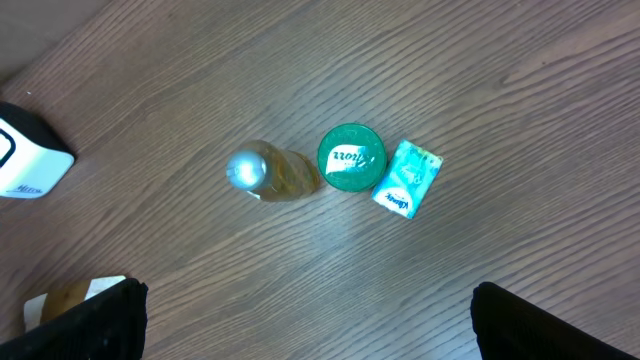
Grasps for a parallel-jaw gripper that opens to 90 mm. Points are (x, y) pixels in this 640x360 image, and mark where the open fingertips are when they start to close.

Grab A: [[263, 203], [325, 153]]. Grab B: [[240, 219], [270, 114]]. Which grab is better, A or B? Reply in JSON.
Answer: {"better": "B", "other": "slips"}

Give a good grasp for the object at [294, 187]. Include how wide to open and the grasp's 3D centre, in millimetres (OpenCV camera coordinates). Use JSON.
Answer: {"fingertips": [[238, 199], [293, 144]], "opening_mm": 64, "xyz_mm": [-42, -5, 263]}

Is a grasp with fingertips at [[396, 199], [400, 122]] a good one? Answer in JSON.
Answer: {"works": false, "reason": "slips"}

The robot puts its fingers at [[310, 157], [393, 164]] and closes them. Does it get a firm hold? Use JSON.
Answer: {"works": false, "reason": "blocked"}

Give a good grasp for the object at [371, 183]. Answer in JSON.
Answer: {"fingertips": [[327, 127], [375, 195]]}

